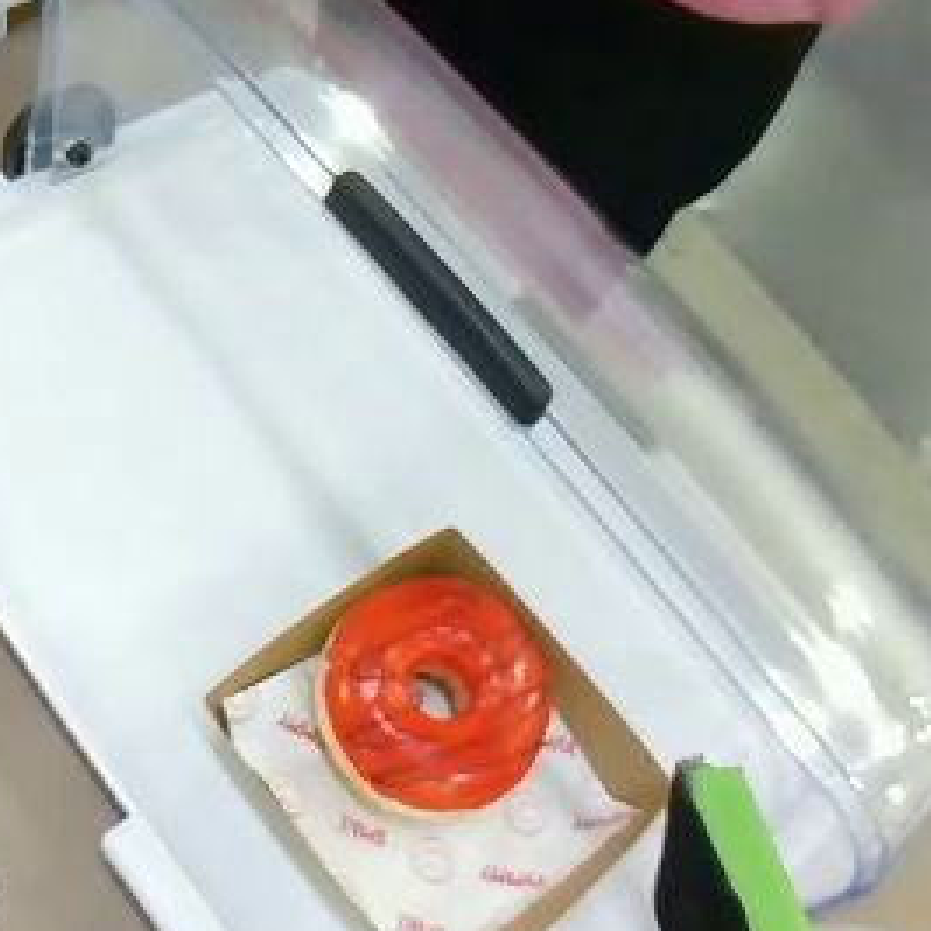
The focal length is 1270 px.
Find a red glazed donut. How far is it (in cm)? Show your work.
Pixel: (449, 635)
Opposite edges: (435, 579), (435, 813)
Size in pixels = 813 - 579 = 234 px
Actual size ≈ 9.1 cm
Depth = focal length · actual size / size in pixels = 1270 · 9.1 / 234 = 49.4 cm
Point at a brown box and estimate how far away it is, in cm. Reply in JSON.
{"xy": [621, 757], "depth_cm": 48.5}
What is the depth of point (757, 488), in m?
0.369
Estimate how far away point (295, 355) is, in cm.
57.3
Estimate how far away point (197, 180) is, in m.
0.613
